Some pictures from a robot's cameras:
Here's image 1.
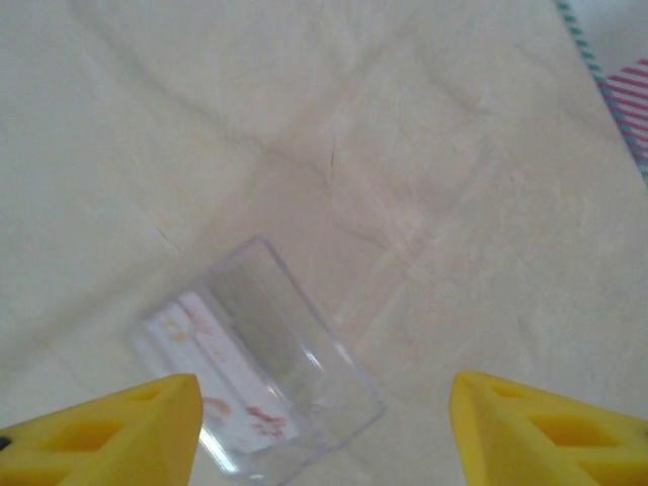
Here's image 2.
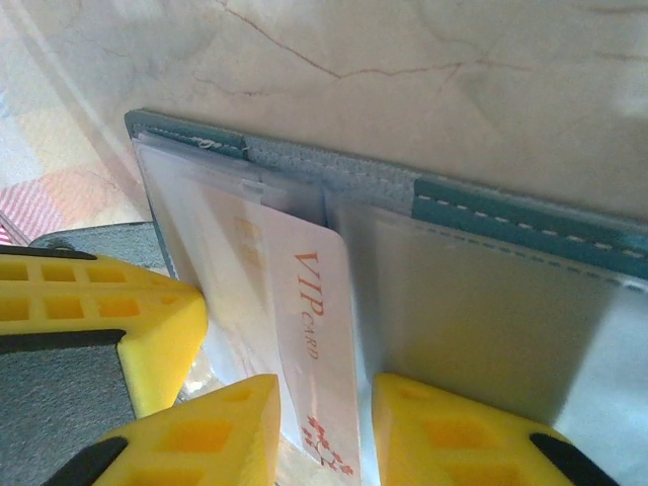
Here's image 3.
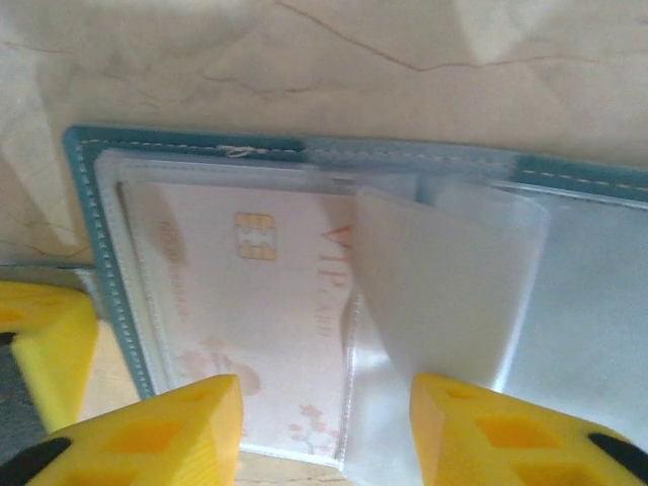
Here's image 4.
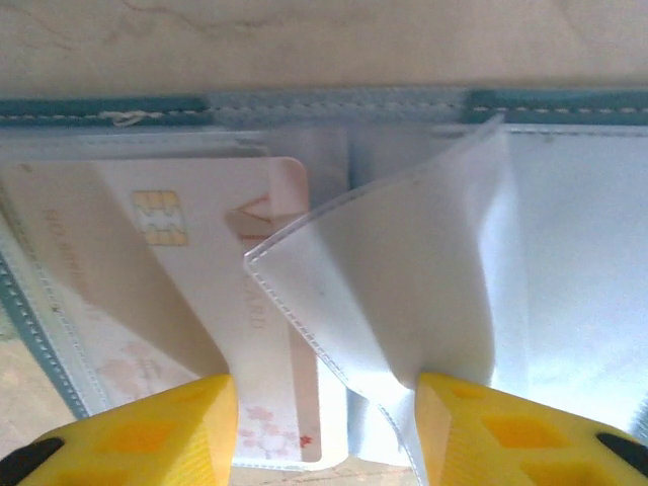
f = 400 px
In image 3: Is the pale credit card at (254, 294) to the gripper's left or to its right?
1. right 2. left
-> 2
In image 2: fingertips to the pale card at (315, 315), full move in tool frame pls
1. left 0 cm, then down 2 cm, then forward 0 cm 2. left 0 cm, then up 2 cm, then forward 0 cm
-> 2
